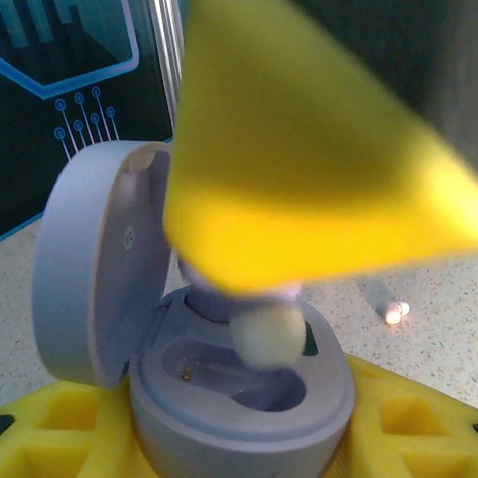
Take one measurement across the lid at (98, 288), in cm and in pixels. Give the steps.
Actual span: about 3.7 cm
Edge pixels: (88, 383), (116, 141)
Span in the image = sqrt((116 - 88)^2 + (383 - 141)^2) = 244 px
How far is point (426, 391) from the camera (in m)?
0.068
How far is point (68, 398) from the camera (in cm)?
6.8
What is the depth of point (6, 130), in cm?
53.4
